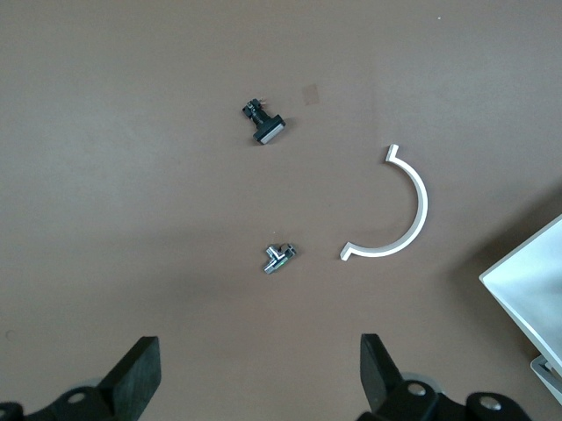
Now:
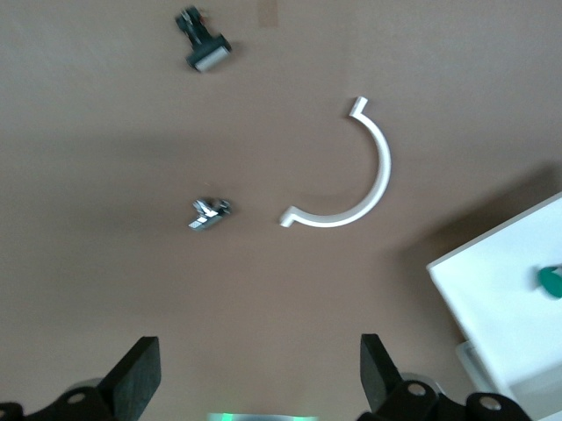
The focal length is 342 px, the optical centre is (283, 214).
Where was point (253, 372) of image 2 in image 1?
[331, 408]
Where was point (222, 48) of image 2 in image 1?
[280, 124]
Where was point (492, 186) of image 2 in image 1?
[522, 202]
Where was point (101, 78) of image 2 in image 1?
[188, 160]
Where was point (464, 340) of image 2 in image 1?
[537, 355]
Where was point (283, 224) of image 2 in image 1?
[342, 258]
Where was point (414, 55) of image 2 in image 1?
[430, 107]
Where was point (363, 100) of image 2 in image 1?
[395, 146]
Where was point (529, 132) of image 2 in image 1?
[544, 152]
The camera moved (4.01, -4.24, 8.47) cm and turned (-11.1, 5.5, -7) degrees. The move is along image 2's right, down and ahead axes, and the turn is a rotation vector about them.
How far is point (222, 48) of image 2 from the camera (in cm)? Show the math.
In image 1: (280, 124)
Lens distortion: small
Without the rotation = (280, 124) rotated by (11.1, -5.5, 7) degrees = (262, 46)
Disparity in x = 262 - 222 = 40 px
Pixels from centre = 262 - 283 = -21 px
Depth = (focal length × move right - pixels from centre × move ahead) / disparity = (342 × 4.01 - (-21) × 8.47) / 40 = (1371.42 - (-177.87)) / 40 = 1549.29 / 40 = 38.7 cm
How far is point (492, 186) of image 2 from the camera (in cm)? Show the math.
In image 1: (522, 202)
Lens distortion: small
Without the rotation = (522, 202) rotated by (11.1, -5.5, 7) degrees = (483, 164)
Disparity in y = 164 - 186 = -22 px
Pixels from centre = 164 - 214 = -50 px
Depth = (focal length × move down - pixels from centre × move ahead) / disparity = (342 × (-4.24) - (-50) × 8.47) / (-22) = (-1450.08 - (-423.5)) / (-22) = -1026.58 / (-22) = 46.7 cm
